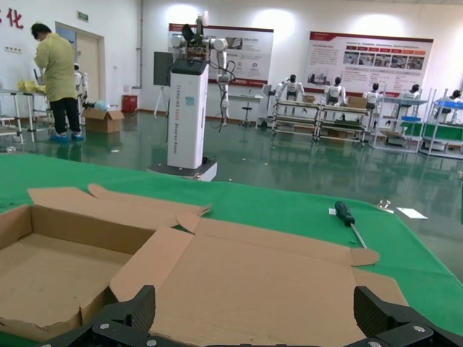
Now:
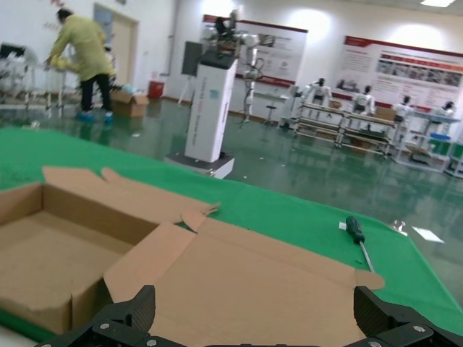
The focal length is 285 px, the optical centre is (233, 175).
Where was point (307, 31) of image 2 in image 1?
[273, 30]
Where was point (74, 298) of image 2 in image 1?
[83, 309]
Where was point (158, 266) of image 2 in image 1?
[162, 269]
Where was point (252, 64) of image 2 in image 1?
[224, 67]
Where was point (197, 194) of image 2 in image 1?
[188, 198]
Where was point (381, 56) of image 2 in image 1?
[346, 47]
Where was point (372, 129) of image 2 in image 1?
[346, 118]
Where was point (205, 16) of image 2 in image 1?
[170, 25]
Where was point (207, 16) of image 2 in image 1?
[173, 25]
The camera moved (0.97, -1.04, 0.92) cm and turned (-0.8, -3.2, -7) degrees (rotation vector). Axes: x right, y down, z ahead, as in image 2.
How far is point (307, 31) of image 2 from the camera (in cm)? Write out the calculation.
In image 1: (273, 30)
Lens distortion: small
With the camera's turn undone = (273, 30) rotated by (0.8, 3.2, 7) degrees = (308, 30)
Disparity in x = 308 - 307 = 1 px, too small to triangulate
Estimated depth: about 620.5 cm
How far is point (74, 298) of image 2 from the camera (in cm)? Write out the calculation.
In image 1: (83, 309)
Lens distortion: small
With the camera's turn undone = (83, 309) rotated by (0.8, 3.2, 7) degrees = (89, 283)
Disparity in x = 89 - 74 = 15 px
Pixels from centre = 89 - 233 = -144 px
Depth = (focal length * move right - pixels from centre * move ahead) / disparity = (285 * 0.97 - (-144) * 0.92) / 15 = (276.45 - (-132.48)) / 15 = 408.93 / 15 = 27.3 cm
